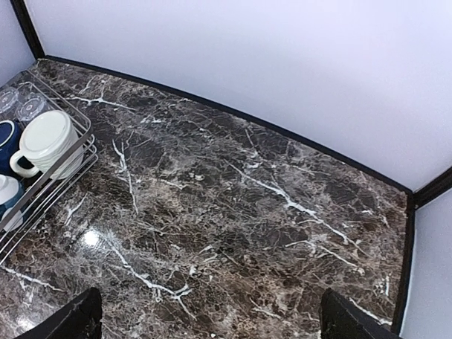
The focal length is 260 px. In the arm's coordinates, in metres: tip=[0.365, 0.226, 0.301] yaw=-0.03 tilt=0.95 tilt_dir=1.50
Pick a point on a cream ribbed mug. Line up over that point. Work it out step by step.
Cream ribbed mug: at (49, 135)
Spot straight below the gripper: (198, 308)
Gap right in the picture ≈ -0.247 m
Gap up in the picture ≈ 0.228 m
Picture right, in the arm's axes = (cos(yaw), sin(yaw)) = (cos(-0.03), sin(-0.03)) = (1.000, -0.030)
Picture up, in the arm's axes = (-sin(yaw), cos(yaw)) = (0.030, 1.000)
Move = gap right × picture right + gap up × picture up = -0.247 × (1.000, -0.030) + 0.228 × (0.030, 1.000) = (-0.240, 0.235) m
Goal = tip + move = (0.365, 0.226) + (-0.240, 0.235) = (0.125, 0.461) m
Distance to move = √((-0.240)² + 0.235²) = 0.336 m
Already lined up (within 0.02 m)? 0.336 ≥ 0.02, so no
